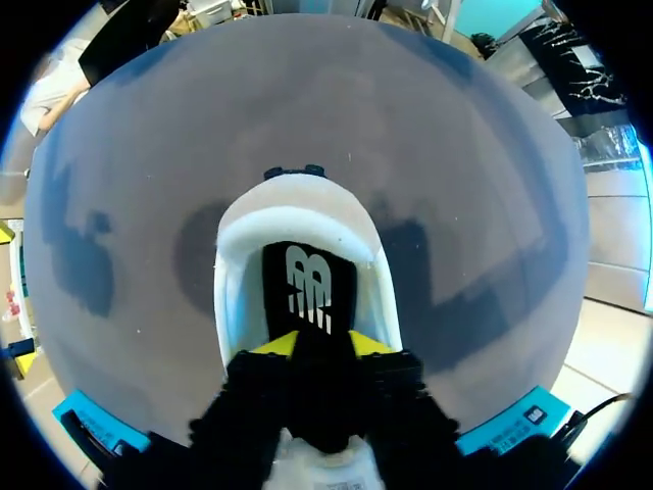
1. Depth to the black insole at 308,287, please.
0.126 metres
2. Depth to point 483,376, please.
0.204 metres
3. Depth to point 251,88, please.
0.155 metres
4. Depth to point 406,127, please.
0.171 metres
5. Depth to point 283,337, please.
0.107 metres
6. Depth to point 182,371, please.
0.167 metres
7. Work out how far point 248,112 is from the camera's viewpoint.
0.158 metres
